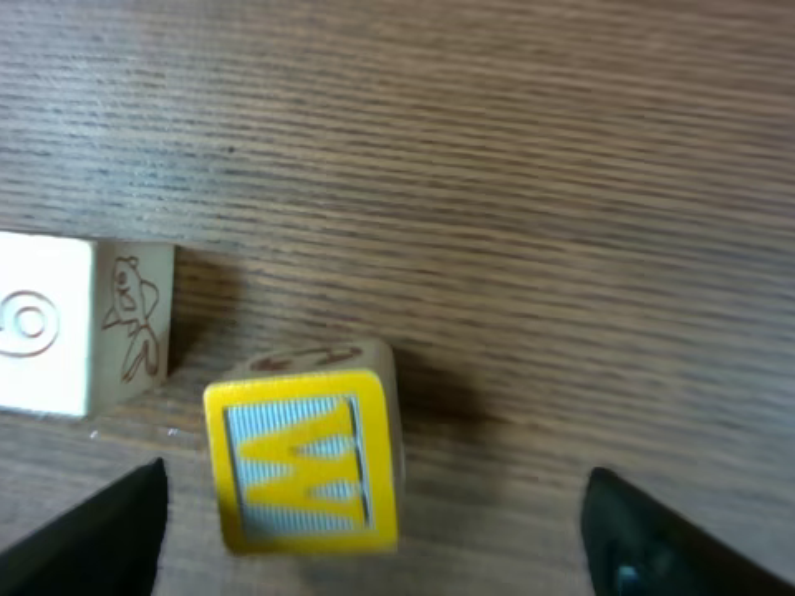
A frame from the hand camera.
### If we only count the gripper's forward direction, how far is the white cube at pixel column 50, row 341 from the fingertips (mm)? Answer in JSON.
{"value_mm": 6}

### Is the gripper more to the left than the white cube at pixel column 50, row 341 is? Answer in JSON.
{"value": false}

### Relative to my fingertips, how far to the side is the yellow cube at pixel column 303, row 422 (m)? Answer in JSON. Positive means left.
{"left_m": 0.011}

